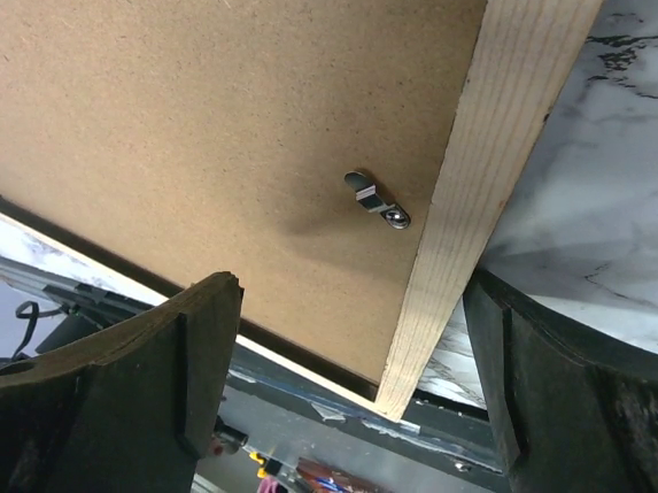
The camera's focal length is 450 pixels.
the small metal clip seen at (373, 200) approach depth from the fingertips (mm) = 9
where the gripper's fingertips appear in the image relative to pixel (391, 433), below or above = above
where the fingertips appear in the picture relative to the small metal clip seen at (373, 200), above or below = below
